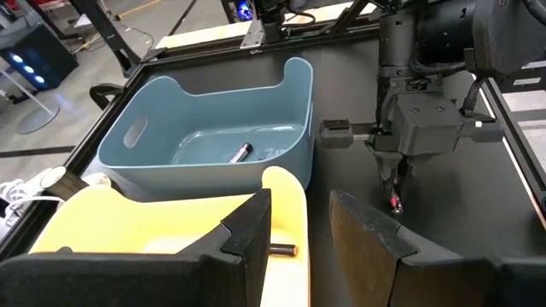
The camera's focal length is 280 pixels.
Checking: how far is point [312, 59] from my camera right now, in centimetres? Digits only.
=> 62.6
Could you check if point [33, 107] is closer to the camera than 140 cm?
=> no
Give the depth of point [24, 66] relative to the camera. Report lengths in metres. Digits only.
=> 2.928
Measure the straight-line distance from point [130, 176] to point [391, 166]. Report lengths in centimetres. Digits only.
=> 31.4
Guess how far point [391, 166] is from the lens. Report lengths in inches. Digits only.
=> 11.9
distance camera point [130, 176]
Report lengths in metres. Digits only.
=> 0.348
